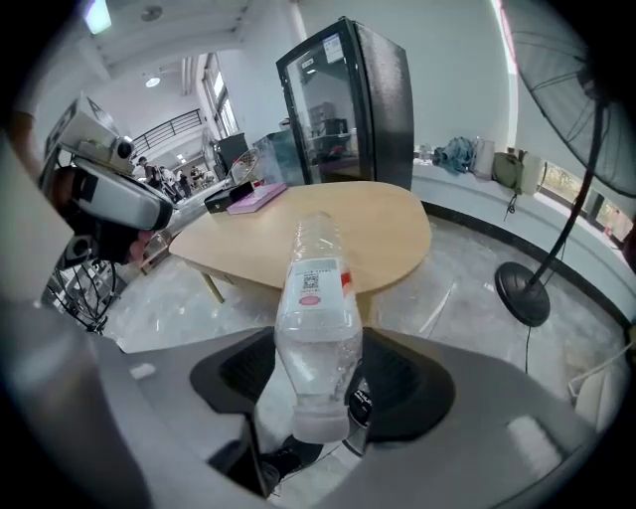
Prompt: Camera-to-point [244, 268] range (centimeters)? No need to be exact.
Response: 28

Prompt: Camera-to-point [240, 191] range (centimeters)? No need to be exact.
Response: 61

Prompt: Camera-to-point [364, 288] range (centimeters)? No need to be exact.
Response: 19

